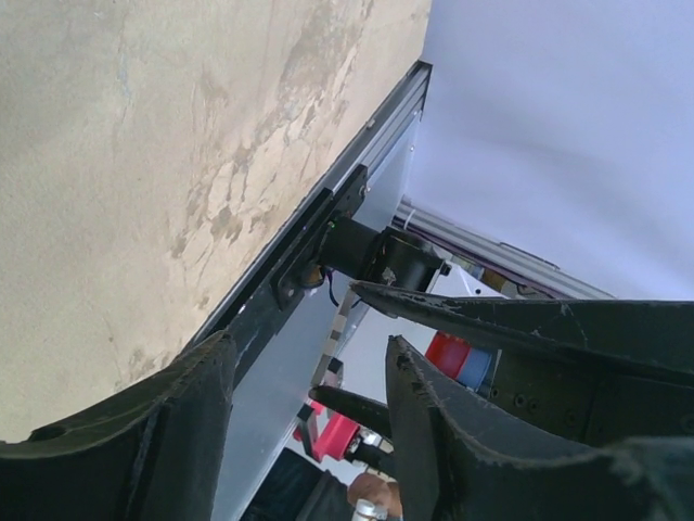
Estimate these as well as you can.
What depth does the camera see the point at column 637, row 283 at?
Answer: 29.5in
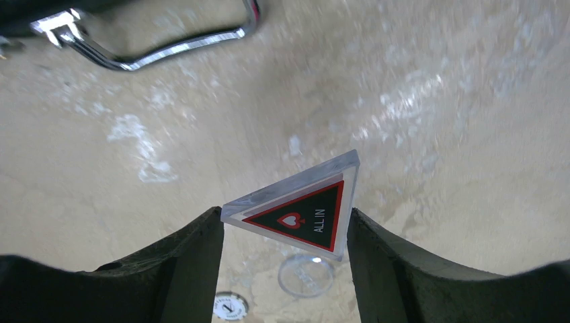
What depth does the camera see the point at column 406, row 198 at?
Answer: 8.9in
